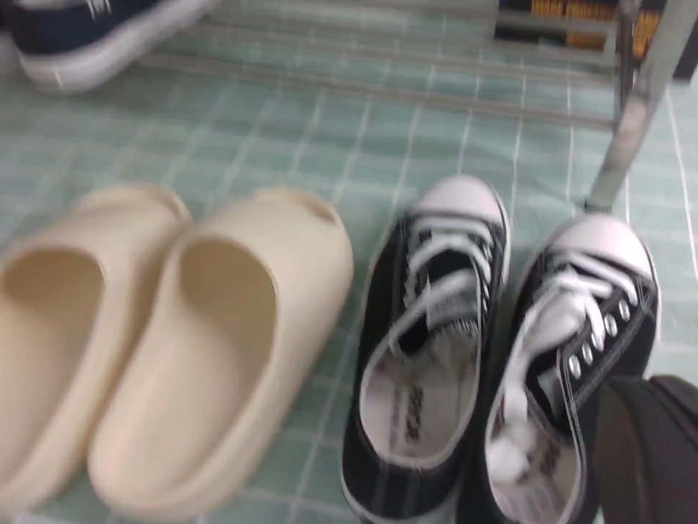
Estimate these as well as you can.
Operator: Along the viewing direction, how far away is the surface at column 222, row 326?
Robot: The depth is 0.413 m.
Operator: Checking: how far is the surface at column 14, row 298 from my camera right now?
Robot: Somewhere near 0.413 m.
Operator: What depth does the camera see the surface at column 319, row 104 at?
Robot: That's 0.653 m.
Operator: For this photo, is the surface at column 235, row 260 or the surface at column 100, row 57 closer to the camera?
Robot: The surface at column 235, row 260, I think.
